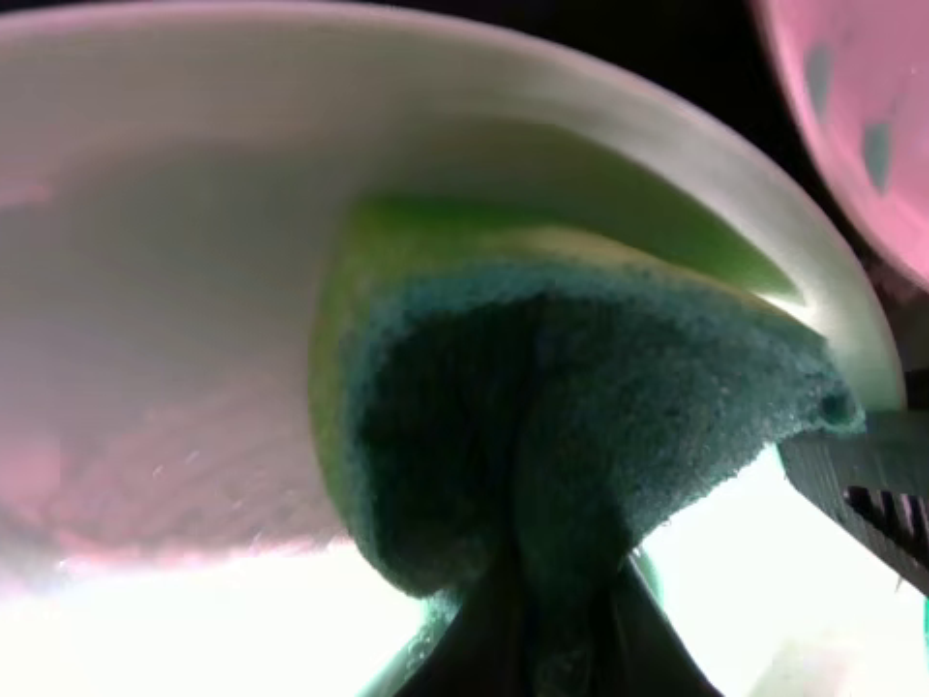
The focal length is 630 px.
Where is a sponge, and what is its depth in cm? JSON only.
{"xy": [552, 380], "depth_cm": 8.4}
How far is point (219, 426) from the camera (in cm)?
9.0
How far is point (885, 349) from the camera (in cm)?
10.0
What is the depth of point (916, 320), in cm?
12.8
